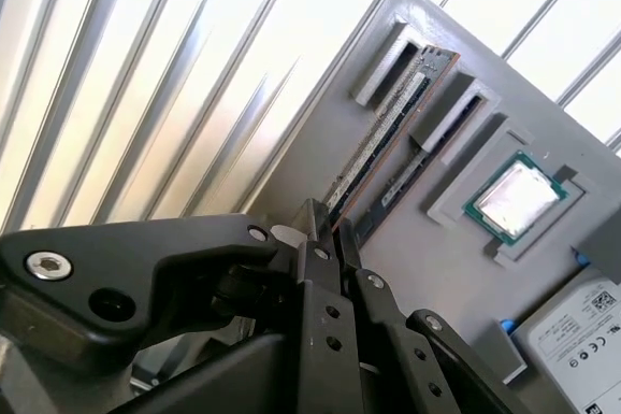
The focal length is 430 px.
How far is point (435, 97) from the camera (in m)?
0.20
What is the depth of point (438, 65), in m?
0.14
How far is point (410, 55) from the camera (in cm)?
18.7
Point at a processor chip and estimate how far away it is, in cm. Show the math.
Position in the image: (519, 193)
Opposite edges: (487, 228), (543, 172)
Span in the image = sqrt((543 - 487)^2 + (228 - 172)^2) = 79 px
Actual span: about 3.7 cm
Distance from the camera = focal length * actual span / span in the image = 430 * 3.7 / 79 = 20.1 cm
